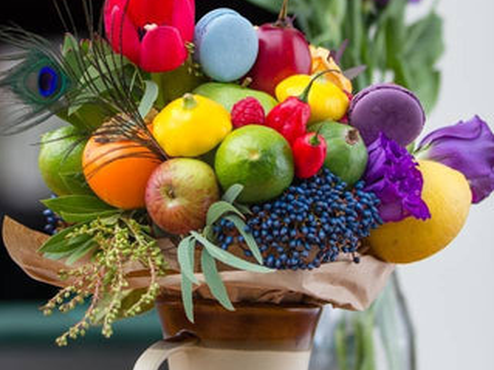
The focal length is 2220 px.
distance from camera to the kraft paper wrapping at (239, 282): 1.43 m
gripper opening for the yellow lemon at (435, 226): 0.05 m
length (the yellow lemon at (435, 226)): 0.08 m
